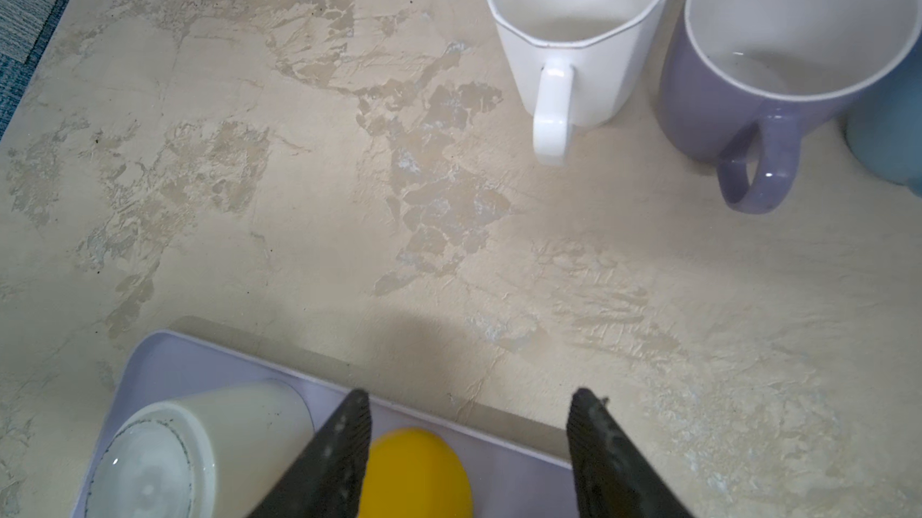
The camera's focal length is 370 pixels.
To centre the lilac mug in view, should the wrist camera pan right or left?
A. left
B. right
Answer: B. right
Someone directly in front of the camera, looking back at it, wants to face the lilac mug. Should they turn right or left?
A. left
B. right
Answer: A. left
